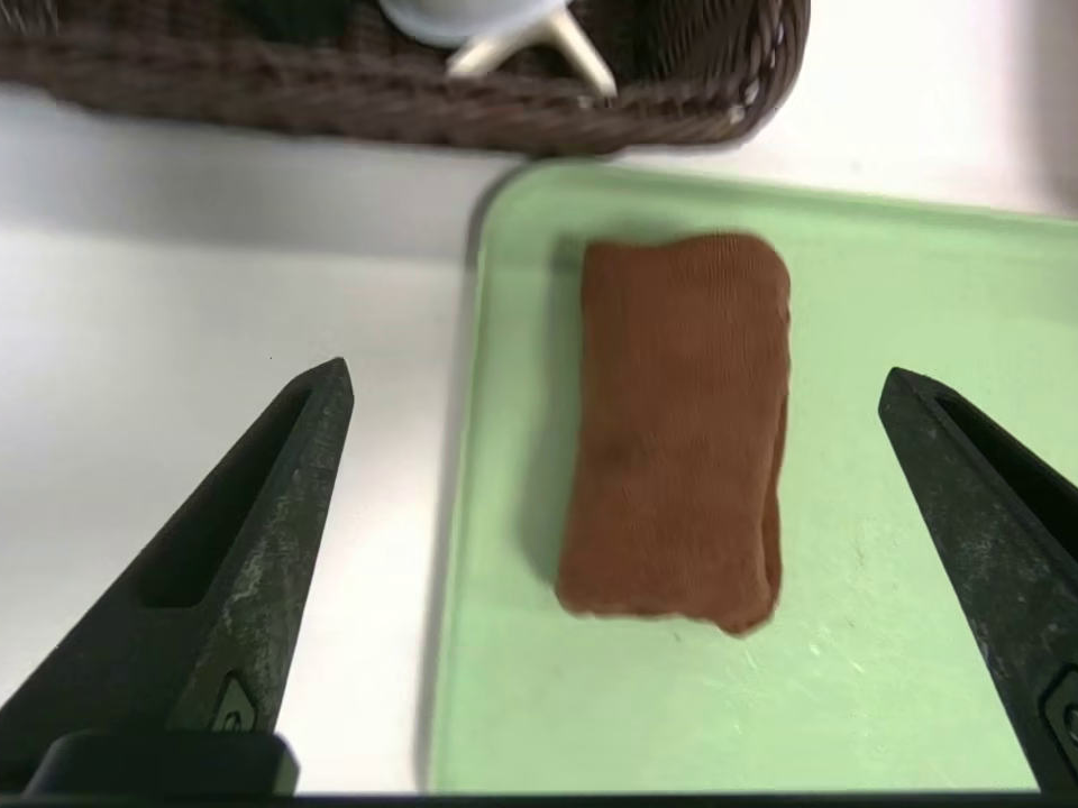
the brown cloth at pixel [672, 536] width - 6.7 cm
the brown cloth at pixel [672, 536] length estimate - 12.3 cm
